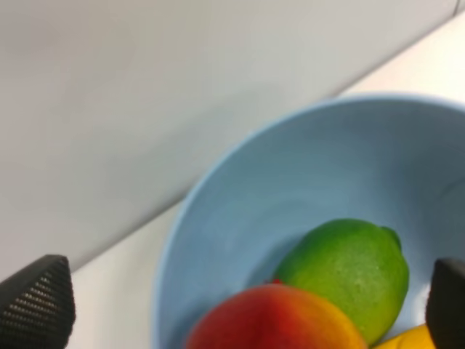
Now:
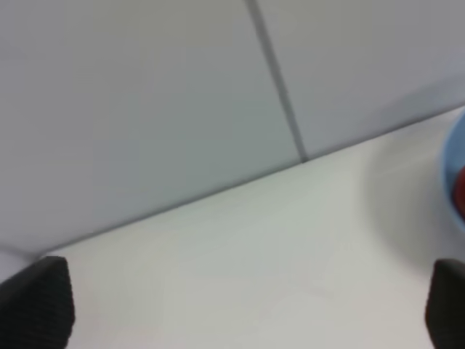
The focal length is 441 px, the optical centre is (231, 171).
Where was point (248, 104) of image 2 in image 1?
out of view
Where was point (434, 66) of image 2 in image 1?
[117, 95]
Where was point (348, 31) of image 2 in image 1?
out of view
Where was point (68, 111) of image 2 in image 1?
out of view
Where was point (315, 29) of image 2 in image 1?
out of view
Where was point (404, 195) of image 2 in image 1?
[142, 332]
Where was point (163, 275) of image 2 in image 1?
out of view
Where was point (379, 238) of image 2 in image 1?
out of view
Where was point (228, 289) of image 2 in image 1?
out of view
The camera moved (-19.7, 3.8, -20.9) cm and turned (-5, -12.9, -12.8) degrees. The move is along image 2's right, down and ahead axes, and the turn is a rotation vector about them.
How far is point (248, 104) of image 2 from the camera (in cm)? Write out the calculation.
Match in image 1: out of view, so can't triangulate
Estimated depth ~ 44.0 cm
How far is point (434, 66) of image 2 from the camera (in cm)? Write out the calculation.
Match in image 1: (117, 95)
Lens distortion: small
Without the rotation = (117, 95) rotated by (5, 12.9, 12.8) degrees = (240, 45)
Disparity in x = 240 - 434 = -194 px
Pixels from centre = 240 - 231 = 9 px
Depth = (focal length * move right - pixels from centre * move ahead) / disparity = (441 * (-19.7) - 9 * (-20.9)) / (-194) = (-8687.7 - (-188.1)) / (-194) = -8499.6 / (-194) = 43.8 cm
